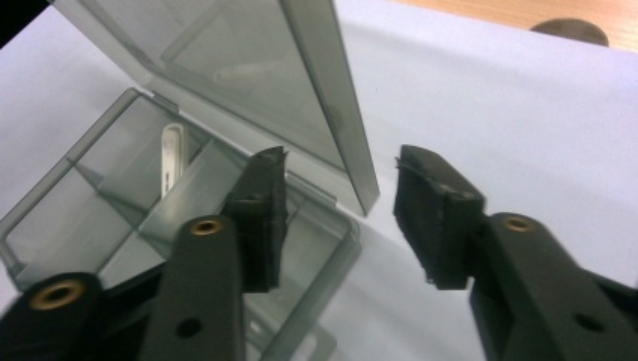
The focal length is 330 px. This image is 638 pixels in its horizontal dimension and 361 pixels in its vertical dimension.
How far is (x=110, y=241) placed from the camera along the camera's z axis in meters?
0.22

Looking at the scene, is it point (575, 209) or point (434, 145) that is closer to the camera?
point (575, 209)

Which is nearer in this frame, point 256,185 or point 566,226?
point 256,185

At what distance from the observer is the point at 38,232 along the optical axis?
0.22 m

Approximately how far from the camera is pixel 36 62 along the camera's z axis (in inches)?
14.77

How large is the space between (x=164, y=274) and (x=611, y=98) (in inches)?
9.00

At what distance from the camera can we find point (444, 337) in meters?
0.15

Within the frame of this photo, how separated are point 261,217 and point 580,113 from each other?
19.1cm

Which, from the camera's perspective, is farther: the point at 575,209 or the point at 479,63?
the point at 479,63

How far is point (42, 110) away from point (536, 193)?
1.405 ft

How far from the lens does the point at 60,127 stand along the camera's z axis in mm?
306

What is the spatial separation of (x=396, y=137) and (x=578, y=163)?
0.09 metres

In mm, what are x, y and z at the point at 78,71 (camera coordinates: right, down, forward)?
(-251, -114, 340)

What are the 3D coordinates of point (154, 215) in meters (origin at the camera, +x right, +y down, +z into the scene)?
(-0.089, 0.019, 0.176)

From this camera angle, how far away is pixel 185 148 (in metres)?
0.21

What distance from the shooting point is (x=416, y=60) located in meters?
0.22

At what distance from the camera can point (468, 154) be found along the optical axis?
7.28 inches
